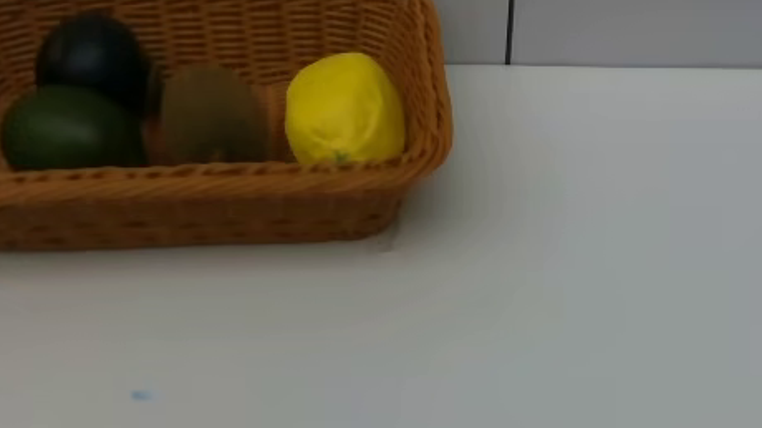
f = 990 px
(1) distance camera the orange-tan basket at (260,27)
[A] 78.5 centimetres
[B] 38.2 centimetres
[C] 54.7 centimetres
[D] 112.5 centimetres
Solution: [C]
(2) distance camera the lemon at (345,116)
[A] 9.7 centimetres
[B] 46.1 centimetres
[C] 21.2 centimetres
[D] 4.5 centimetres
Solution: [B]
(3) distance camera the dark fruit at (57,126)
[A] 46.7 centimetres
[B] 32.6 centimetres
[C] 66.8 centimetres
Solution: [A]
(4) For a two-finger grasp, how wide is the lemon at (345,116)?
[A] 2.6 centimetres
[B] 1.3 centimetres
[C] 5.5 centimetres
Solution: [C]
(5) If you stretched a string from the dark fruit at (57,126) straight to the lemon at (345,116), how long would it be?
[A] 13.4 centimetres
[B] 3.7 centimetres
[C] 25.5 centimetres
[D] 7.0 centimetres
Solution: [A]
